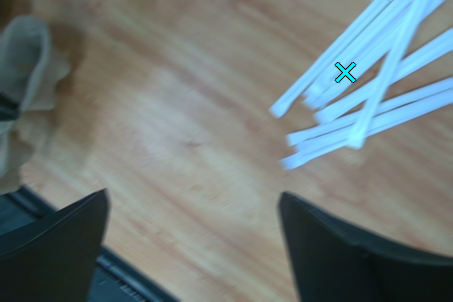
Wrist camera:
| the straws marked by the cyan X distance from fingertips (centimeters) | 22.9 |
